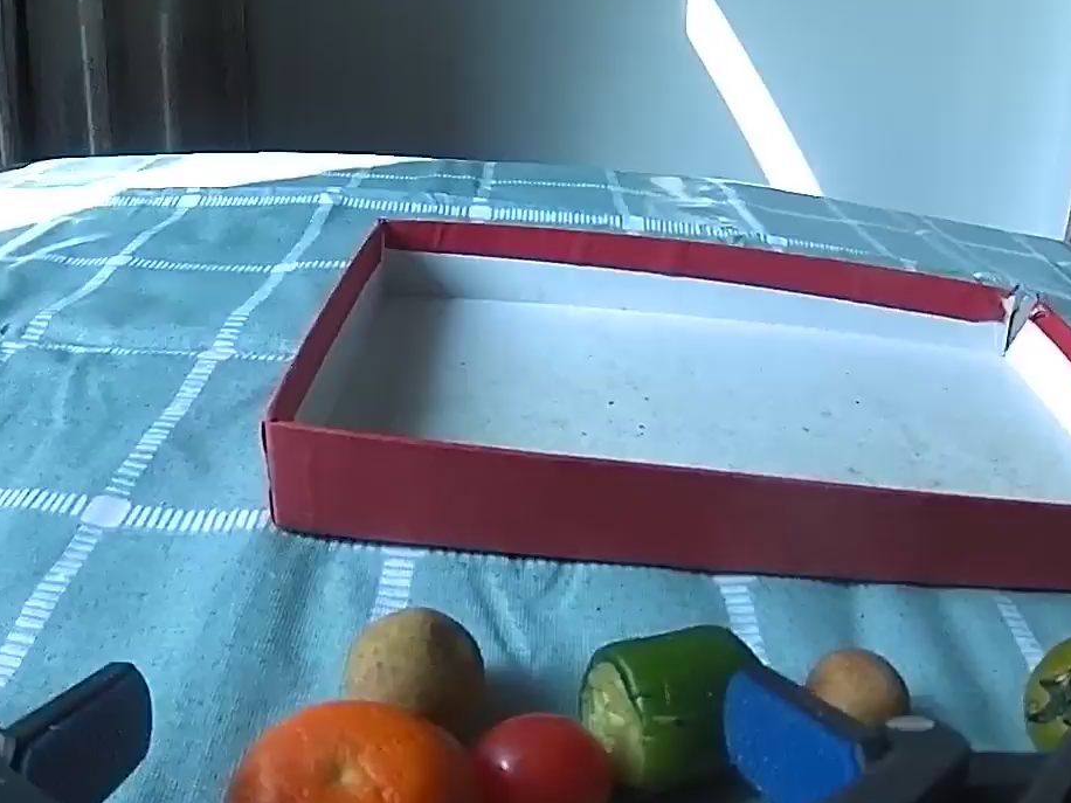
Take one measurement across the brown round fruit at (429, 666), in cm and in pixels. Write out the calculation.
Actual size ~ 2.8 cm
Edges: (354, 641), (483, 685)
Size in the image = sqrt((483 - 354)**2 + (685 - 641)**2) = 136 px
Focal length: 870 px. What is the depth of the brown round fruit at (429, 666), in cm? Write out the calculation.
Depth = focal length * actual size / size in the image = 870 * 2.8 / 136 = 17.9 cm
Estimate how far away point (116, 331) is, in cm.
34.5
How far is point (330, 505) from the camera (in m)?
0.226
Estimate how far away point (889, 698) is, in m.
0.161
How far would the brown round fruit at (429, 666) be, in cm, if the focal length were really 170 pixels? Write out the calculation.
Depth = focal length * actual size / size in the image = 170 * 2.8 / 136 = 3.5 cm
